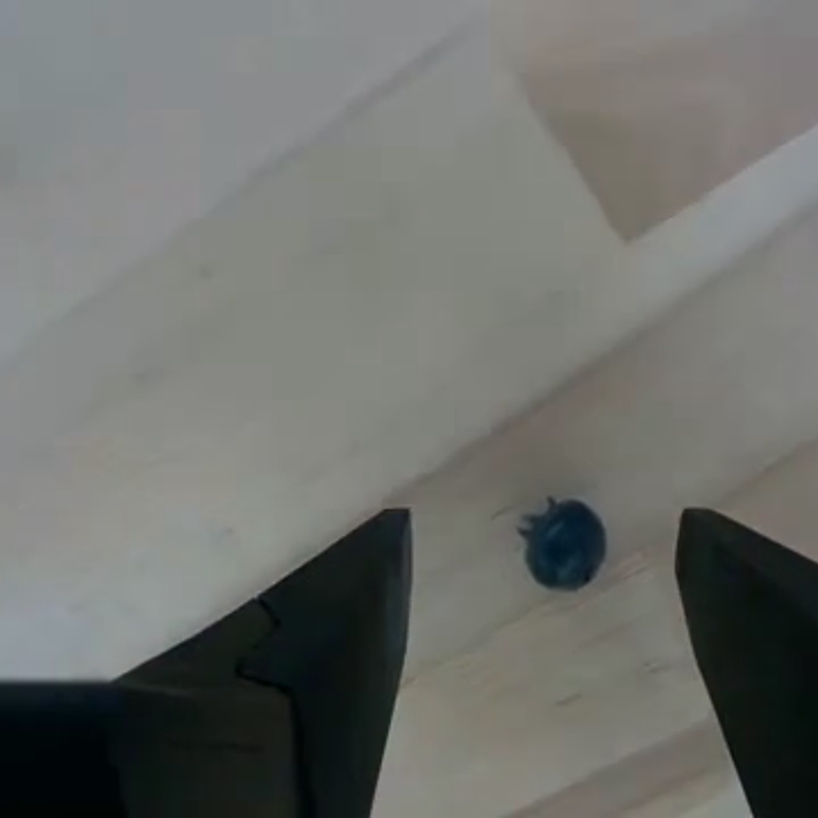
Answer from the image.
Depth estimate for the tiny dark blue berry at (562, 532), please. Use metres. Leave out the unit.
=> 0.129
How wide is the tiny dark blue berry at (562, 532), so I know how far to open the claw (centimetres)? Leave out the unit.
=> 1.4
